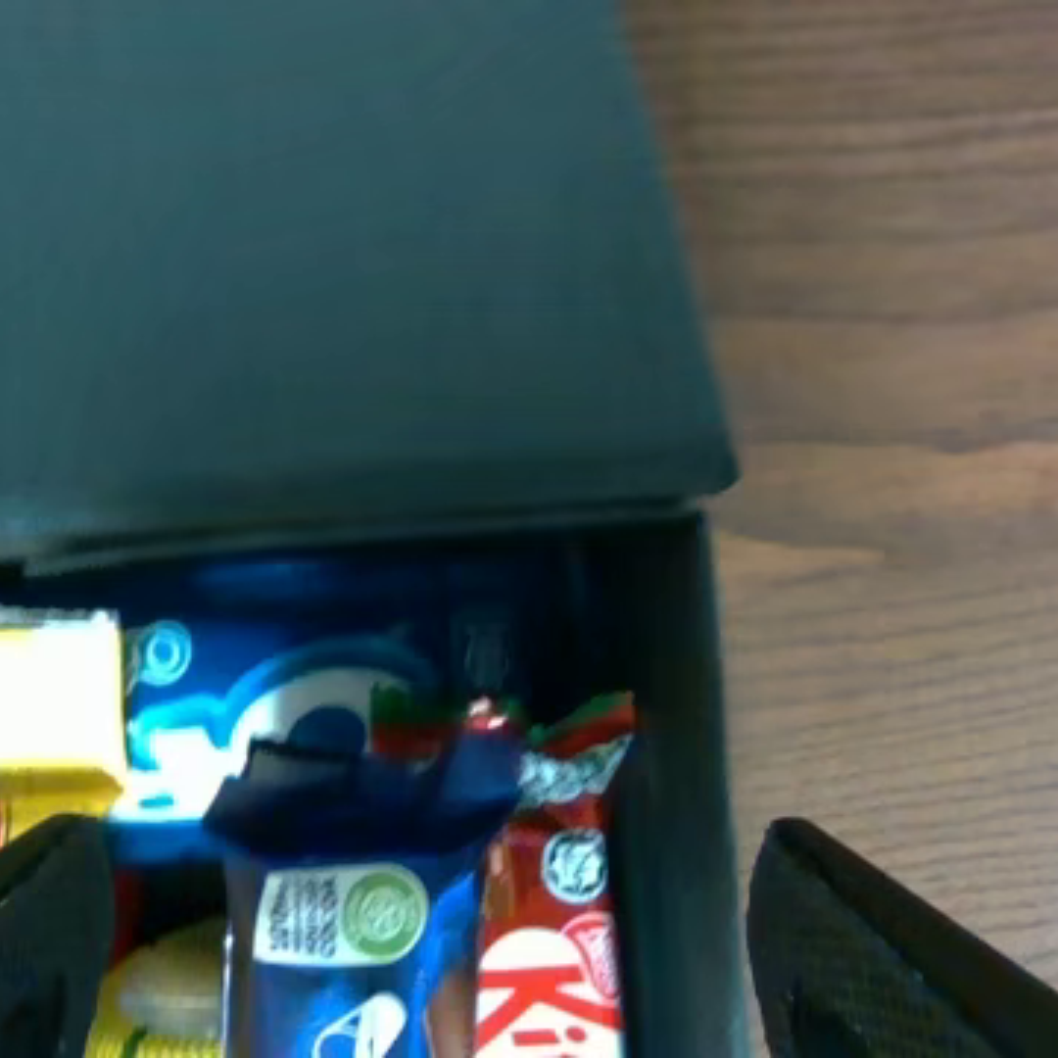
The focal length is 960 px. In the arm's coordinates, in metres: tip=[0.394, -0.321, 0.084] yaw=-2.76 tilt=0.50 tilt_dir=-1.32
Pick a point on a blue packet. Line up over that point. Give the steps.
Blue packet: pixel (351, 833)
Where the gripper would land: (395, 788)
Gap right in the image ≈ -0.006 m
Gap up in the image ≈ -0.004 m
Image right, in the arm's axes = (cos(yaw), sin(yaw)) = (cos(-2.76), sin(-2.76)) = (-0.928, -0.372)
Image up, in the arm's axes = (-sin(yaw), cos(yaw)) = (0.372, -0.928)
Move = gap right × image right + gap up × image up = -0.006 × (-0.928, -0.372) + (-0.004) × (0.372, -0.928) = (0.004, 0.006) m
Target = tip + move = (0.394, -0.321) + (0.004, 0.006) = (0.398, -0.315) m
Length of the move = √(0.004² + 0.006²) = 0.007 m
Lined up before the move (within 0.02 m)? 0.007 < 0.02, so yes
